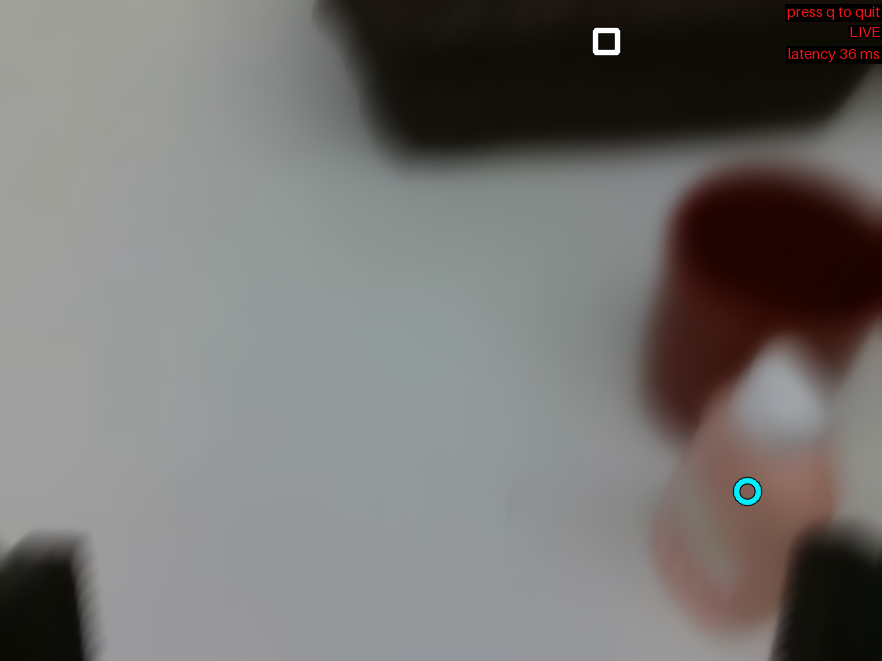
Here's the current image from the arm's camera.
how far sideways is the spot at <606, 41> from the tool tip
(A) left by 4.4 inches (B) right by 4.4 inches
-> (B) right by 4.4 inches
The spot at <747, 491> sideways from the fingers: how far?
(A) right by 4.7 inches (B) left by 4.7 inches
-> (A) right by 4.7 inches
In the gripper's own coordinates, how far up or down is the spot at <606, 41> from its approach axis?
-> up by 0.7 inches
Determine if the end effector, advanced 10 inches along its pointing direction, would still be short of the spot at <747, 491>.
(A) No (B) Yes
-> (A) No
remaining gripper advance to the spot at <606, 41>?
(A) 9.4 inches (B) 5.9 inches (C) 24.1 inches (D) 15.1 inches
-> (D) 15.1 inches
